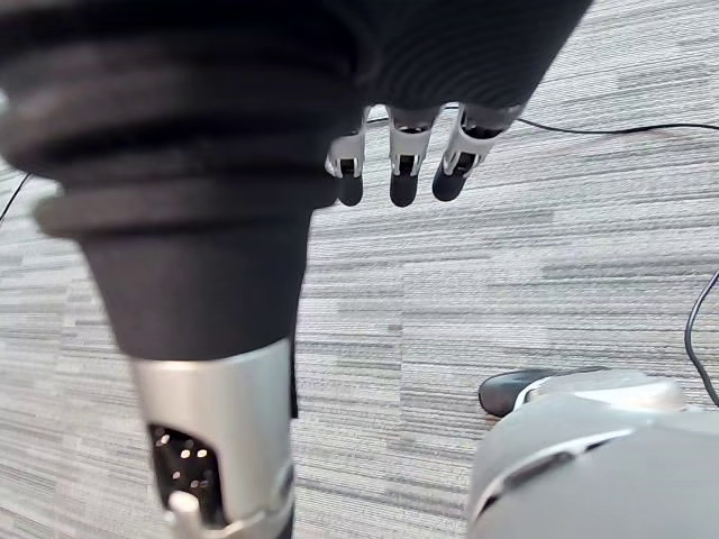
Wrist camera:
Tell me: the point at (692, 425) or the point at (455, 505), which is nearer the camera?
The point at (692, 425)
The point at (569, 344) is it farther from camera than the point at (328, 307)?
Nope
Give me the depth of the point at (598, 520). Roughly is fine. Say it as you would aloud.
One hundred eight millimetres
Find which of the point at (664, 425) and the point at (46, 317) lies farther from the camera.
The point at (46, 317)
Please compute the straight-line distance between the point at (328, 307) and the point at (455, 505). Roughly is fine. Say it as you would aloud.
Three hundred ninety-seven millimetres
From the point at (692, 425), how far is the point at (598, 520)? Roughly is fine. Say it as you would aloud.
Sixty-five millimetres
